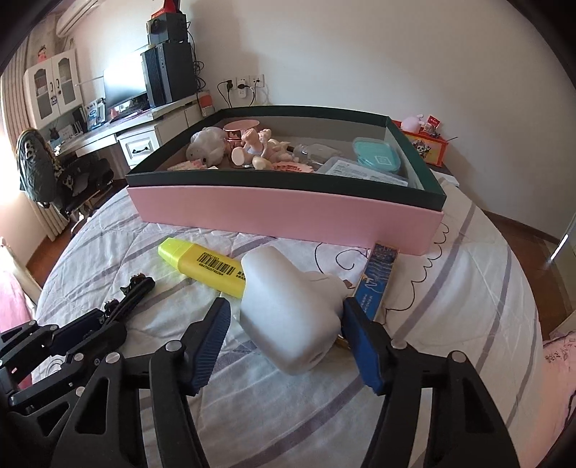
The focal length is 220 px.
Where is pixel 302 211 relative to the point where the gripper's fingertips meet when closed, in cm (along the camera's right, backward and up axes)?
(1.3, -3.1, 6.2)

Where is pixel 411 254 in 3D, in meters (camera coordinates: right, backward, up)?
(0.106, -0.163, -0.006)

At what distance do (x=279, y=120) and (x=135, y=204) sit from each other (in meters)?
0.255

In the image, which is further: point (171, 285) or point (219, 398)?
point (171, 285)

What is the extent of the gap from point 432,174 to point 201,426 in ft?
0.771

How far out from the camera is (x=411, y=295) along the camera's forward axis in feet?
0.449

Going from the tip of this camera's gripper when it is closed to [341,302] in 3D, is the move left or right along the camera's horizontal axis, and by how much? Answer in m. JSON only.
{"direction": "right", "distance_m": 0.028}

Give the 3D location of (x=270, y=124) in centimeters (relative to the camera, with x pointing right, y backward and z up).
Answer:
(-2.2, -33.0, 20.2)

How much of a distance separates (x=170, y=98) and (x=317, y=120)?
1.040m

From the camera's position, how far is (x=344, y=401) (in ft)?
0.312

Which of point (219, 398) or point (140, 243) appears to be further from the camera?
point (140, 243)

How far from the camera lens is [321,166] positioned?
208 millimetres

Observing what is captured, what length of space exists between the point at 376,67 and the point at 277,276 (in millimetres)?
1351

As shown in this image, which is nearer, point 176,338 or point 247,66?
point 176,338

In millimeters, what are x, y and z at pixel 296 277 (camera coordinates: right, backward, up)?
(6, -101, -14)

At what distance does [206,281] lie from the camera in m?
0.146

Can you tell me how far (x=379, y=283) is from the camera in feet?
0.434

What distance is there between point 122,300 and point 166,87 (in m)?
1.219

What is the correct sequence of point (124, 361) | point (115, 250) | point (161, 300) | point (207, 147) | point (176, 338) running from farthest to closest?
point (207, 147), point (115, 250), point (161, 300), point (176, 338), point (124, 361)

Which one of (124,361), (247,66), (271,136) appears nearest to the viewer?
(124,361)

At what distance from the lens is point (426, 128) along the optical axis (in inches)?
37.11

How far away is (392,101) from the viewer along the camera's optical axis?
0.967 metres

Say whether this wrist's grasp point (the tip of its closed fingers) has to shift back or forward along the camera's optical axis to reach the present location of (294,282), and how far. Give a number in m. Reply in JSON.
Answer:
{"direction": "back", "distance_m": 0.031}

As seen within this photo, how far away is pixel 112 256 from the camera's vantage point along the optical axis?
17.2 centimetres

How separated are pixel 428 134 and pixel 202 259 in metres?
1.339

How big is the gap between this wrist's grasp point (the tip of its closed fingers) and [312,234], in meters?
0.068

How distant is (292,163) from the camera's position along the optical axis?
0.208 metres
